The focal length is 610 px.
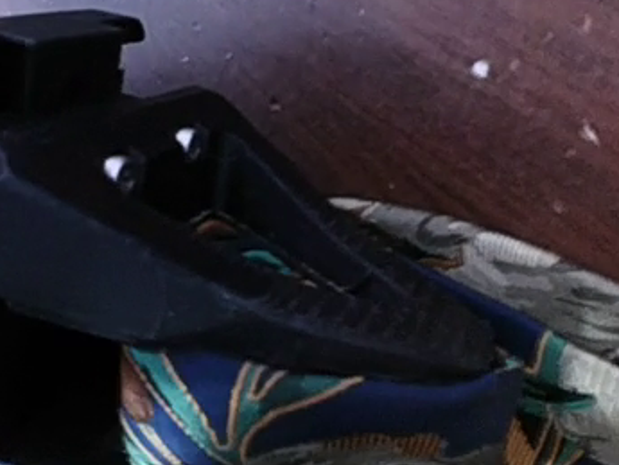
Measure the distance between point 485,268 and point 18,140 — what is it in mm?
79

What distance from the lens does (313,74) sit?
4.97 inches

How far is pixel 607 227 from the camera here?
87 mm

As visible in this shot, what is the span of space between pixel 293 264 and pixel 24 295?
0.044 metres

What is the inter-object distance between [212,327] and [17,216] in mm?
31

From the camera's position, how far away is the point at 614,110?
0.082 metres

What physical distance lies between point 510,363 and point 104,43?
0.091m

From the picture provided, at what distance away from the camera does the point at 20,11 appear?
0.256m

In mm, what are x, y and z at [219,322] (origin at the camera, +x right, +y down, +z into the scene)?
(-11, 12, 77)

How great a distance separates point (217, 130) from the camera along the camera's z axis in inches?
4.41

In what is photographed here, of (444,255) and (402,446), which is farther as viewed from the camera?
(444,255)

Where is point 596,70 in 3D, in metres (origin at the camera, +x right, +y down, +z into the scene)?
(0.044, -0.023, 0.083)

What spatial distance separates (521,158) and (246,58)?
0.074m

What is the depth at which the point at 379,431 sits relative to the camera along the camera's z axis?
7.9cm

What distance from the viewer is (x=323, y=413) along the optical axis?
3.08 inches

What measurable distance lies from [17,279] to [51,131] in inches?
0.94

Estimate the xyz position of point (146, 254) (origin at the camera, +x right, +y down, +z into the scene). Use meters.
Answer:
(-0.021, 0.003, 0.076)

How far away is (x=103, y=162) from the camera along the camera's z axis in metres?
0.089

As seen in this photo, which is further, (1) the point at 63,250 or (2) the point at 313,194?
(2) the point at 313,194

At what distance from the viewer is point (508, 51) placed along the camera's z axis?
93 millimetres

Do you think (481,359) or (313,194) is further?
(313,194)
